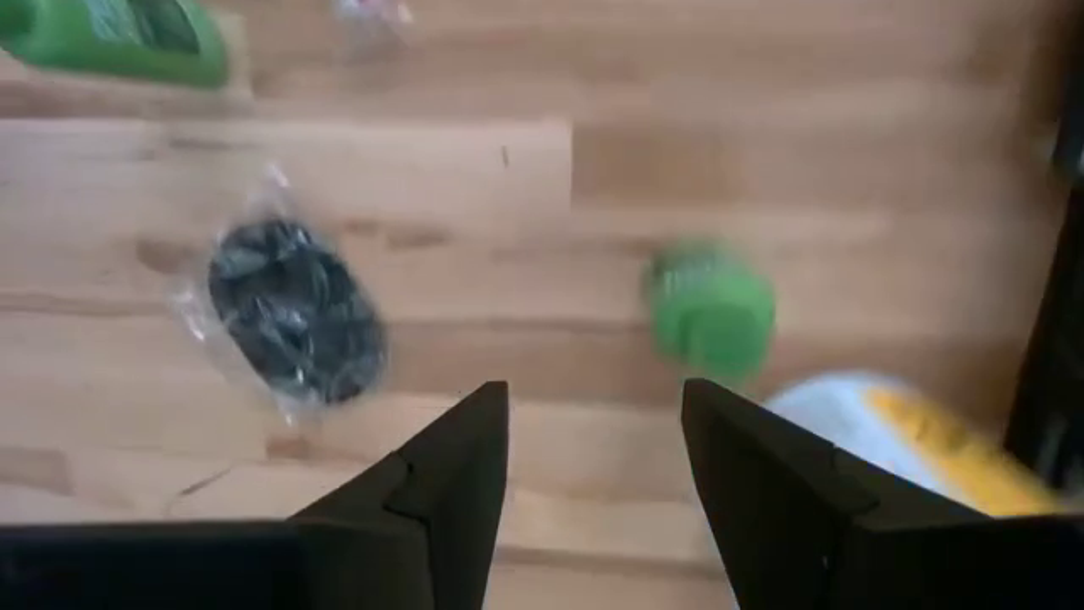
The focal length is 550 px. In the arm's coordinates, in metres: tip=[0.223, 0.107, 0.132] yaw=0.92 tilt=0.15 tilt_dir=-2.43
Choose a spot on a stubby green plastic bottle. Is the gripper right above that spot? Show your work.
Stubby green plastic bottle: at (708, 312)
Where the gripper would land: (625, 244)
Gap right in the image ≈ 0.025 m
Gap up in the image ≈ 0.002 m
Image right, in the arm's axes = (cos(yaw), sin(yaw)) = (cos(0.92), sin(0.92)) = (0.606, 0.796)
Image up, in the arm's axes = (-sin(yaw), cos(yaw)) = (-0.796, 0.606)
Move = gap right × image right + gap up × image up = 0.025 × (0.606, 0.796) + 0.002 × (-0.796, 0.606) = (0.014, 0.021) m
New position = tip + move = (0.223, 0.107) + (0.014, 0.021) = (0.237, 0.128) m
Distance to move = √(0.014² + 0.021²) = 0.025 m
Lined up (within 0.02 m)? 0.025 ≥ 0.02, so no
